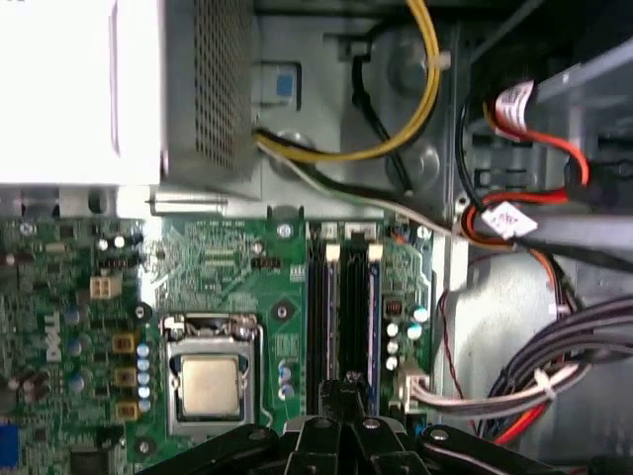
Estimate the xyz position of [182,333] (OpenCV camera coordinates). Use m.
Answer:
(-0.069, 0.048, 0.204)

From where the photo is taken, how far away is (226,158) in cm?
11.7

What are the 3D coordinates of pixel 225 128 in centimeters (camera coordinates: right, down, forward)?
(-2.6, -3.3, 11.3)

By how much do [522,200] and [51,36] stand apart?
160mm

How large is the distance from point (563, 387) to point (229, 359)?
0.500 feet

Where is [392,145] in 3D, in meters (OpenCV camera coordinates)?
(0.032, -0.040, 0.161)

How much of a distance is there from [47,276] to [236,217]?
0.104 m

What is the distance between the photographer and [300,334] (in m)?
0.211

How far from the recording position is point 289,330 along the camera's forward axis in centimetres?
21.0

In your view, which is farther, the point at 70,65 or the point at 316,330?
the point at 316,330

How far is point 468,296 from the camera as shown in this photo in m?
0.227

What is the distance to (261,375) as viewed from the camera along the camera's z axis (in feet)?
0.684

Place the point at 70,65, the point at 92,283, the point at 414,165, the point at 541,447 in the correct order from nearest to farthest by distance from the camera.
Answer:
the point at 70,65, the point at 92,283, the point at 414,165, the point at 541,447

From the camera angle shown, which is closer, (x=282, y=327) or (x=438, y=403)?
(x=438, y=403)

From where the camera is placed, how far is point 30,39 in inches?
2.37

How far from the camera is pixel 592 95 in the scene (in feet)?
0.460

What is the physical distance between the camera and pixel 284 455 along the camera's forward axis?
98mm

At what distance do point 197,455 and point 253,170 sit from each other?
123 mm

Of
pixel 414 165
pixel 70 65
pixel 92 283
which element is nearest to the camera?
pixel 70 65

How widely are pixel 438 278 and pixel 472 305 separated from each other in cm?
2.9

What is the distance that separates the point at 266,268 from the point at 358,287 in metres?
0.049

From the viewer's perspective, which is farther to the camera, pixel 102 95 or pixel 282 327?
pixel 282 327

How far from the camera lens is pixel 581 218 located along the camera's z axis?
4.60 inches
